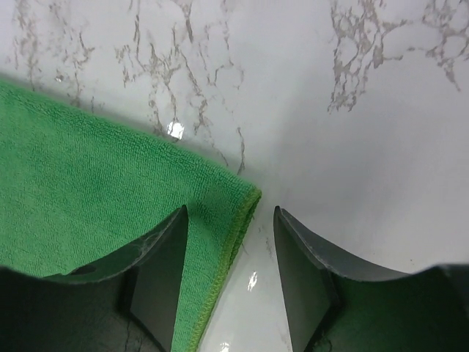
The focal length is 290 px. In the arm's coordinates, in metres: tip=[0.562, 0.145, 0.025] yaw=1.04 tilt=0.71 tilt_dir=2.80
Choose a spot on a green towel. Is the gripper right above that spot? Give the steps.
Green towel: at (89, 182)
Where the gripper would land: (229, 216)
Gap right in the picture ≈ -0.083 m
Gap up in the picture ≈ 0.014 m
Picture right, in the arm's axes = (cos(yaw), sin(yaw)) = (cos(1.04), sin(1.04)) = (0.506, 0.862)
Picture up, in the arm's axes = (-sin(yaw), cos(yaw)) = (-0.862, 0.506)
Move = gap right · picture right + gap up · picture up = -0.083 · (0.506, 0.862) + 0.014 · (-0.862, 0.506) = (-0.054, -0.064) m
New position = tip + move = (0.562, 0.145) + (-0.054, -0.064) = (0.508, 0.081) m
Length of the move = √((-0.054)² + (-0.064)²) = 0.084 m
Lined up (within 0.02 m)? 0.084 ≥ 0.02, so no
